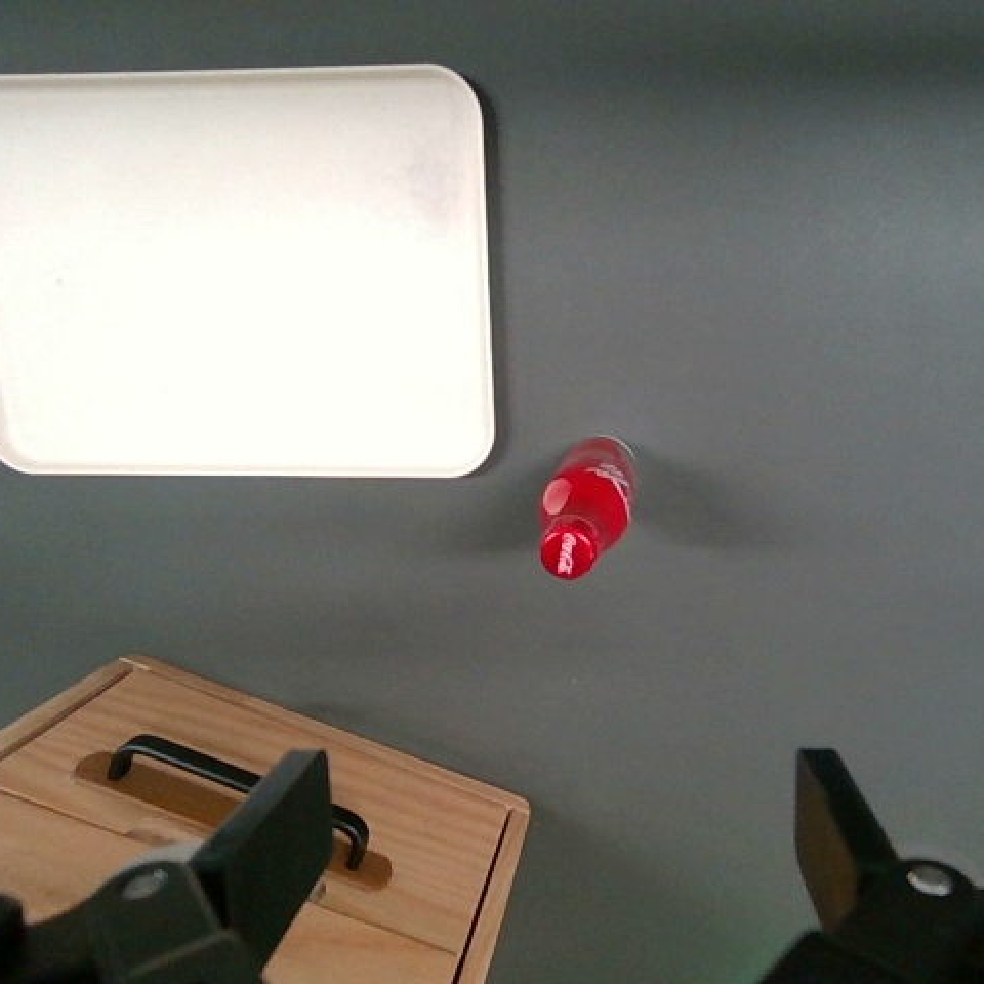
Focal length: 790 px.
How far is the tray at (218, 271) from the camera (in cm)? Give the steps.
True span ≈ 26.9 cm
Opposite edges: (210, 72), (220, 472)
Apparent span = √((220 - 210)² + (472 - 72)²) = 400 px
Depth = focal length × true span / apparent span = 790 × 26.9 / 400 = 53.1 cm
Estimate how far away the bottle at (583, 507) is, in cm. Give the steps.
True span ≈ 5.0 cm
Opposite edges: (541, 506), (629, 510)
Apparent span = √((629 - 541)² + (510 - 506)²) = 88 px
Depth = focal length × true span / apparent span = 790 × 5.0 / 88 = 44.9 cm
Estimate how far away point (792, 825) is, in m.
0.618
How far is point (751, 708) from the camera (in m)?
0.596
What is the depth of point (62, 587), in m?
0.608
